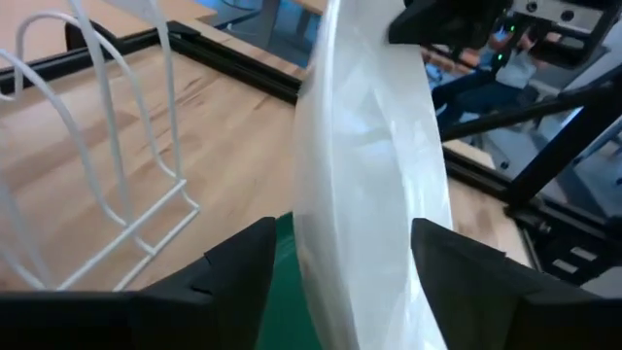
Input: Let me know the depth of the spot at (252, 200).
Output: roughly 37.8 centimetres
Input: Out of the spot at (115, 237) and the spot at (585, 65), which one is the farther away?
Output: the spot at (115, 237)
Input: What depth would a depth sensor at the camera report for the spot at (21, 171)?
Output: roughly 30.2 centimetres
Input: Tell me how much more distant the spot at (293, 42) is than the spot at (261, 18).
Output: roughly 91.8 centimetres
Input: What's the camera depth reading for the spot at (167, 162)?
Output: roughly 37.7 centimetres
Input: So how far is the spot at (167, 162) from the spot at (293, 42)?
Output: roughly 304.6 centimetres
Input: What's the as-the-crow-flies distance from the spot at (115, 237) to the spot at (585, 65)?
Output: roughly 38.3 centimetres
